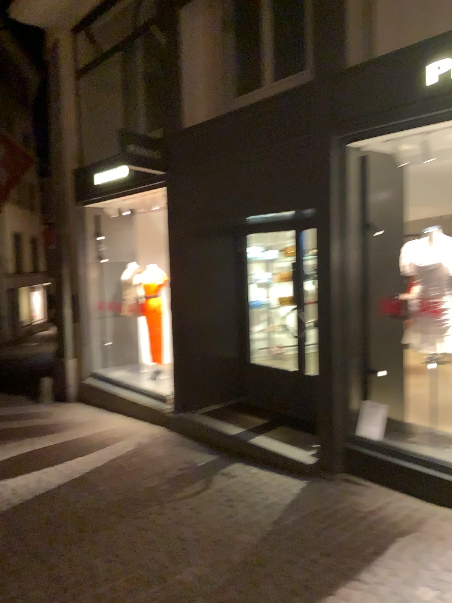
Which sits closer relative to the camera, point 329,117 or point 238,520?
point 238,520

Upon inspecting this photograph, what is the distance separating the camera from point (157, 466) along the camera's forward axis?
4.72 m

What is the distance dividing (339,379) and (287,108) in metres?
2.45

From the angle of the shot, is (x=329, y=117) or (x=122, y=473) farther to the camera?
(x=122, y=473)

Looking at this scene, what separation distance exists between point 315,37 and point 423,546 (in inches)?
152

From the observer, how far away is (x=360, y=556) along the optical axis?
9.77ft

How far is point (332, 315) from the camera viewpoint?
4.19m

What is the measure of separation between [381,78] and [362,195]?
913 mm

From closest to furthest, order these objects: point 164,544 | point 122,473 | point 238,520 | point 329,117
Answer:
point 164,544 → point 238,520 → point 329,117 → point 122,473

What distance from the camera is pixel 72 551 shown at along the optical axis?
3.36 metres

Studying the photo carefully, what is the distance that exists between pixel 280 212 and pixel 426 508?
2.77 metres

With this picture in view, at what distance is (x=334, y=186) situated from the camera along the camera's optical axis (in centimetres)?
418

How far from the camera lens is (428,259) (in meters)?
3.92

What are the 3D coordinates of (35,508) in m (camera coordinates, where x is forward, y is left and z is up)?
(4.03, 1.52, -1.72)

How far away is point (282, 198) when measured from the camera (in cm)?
473

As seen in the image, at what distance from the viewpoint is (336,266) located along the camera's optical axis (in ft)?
13.6

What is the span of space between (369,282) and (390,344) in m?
0.57

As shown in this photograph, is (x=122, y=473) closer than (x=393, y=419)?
No

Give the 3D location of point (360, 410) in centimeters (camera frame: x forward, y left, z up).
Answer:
(428, -115, -98)

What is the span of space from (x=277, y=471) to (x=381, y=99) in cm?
316

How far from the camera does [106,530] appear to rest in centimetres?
361

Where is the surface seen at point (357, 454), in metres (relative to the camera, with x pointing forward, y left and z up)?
(4.23, -1.12, -1.34)

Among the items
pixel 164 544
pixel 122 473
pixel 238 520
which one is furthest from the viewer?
pixel 122 473
